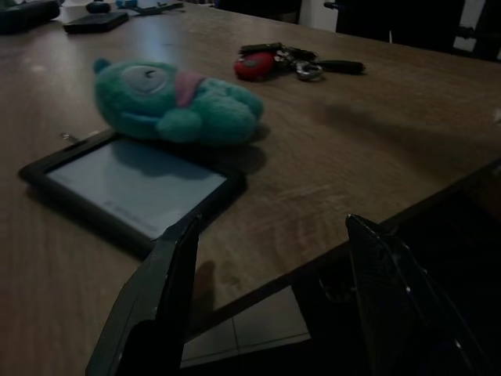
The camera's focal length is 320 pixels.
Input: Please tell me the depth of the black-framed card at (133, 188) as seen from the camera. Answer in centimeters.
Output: Approximately 15.9cm.
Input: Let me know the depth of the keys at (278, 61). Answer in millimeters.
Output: Approximately 330mm.
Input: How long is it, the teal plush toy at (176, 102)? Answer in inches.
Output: Approximately 4.0in.
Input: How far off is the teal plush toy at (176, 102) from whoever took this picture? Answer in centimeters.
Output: Approximately 17.6cm.
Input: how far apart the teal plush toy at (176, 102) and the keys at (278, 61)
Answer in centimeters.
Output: Approximately 18.9cm.
